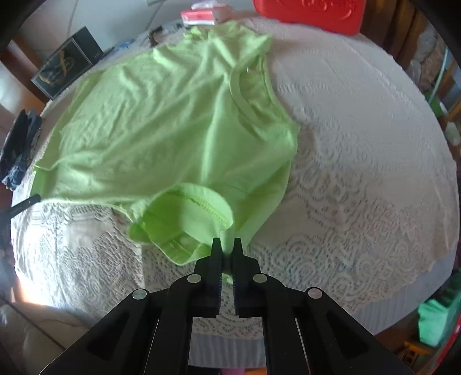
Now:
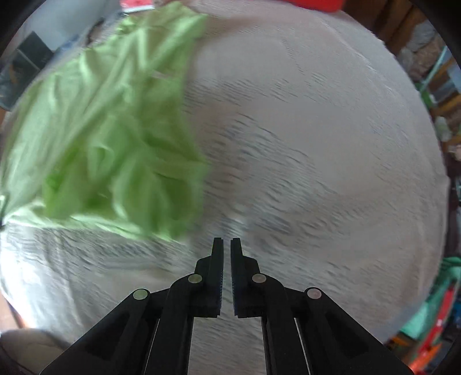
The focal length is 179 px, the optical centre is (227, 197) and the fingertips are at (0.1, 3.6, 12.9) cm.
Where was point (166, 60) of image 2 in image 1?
[251, 63]
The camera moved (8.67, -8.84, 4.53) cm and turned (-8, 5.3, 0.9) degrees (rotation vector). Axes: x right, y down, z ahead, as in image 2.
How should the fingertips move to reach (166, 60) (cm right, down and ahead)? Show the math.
Same point in image 1: (251, 63)
Lens distortion: too large to triangulate
Depth by eye ≈ 15.4 cm
Right of the camera ≈ -7.0 cm
Down from the camera ≈ -15.9 cm
Offset = (right, down, depth) − fingertips = (-7.0, -15.9, 15.4) − (0.1, 3.6, 12.9) = (-7.1, -19.5, 2.5) cm
If I closed now, would that point be between the fingertips? no
